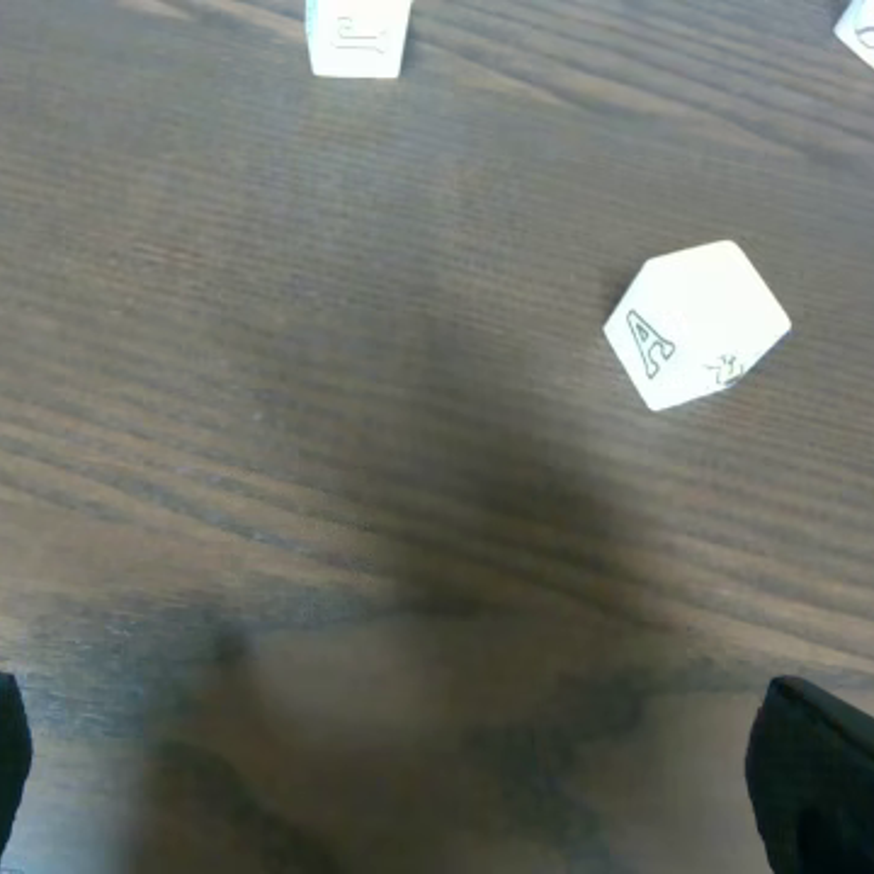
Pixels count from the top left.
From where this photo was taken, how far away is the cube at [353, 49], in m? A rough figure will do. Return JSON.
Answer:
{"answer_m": 0.26}
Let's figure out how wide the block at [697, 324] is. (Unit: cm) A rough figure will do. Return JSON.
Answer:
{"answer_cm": 4}
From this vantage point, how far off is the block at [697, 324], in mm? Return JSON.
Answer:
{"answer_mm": 195}
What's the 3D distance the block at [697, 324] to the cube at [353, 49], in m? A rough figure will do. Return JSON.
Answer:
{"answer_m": 0.14}
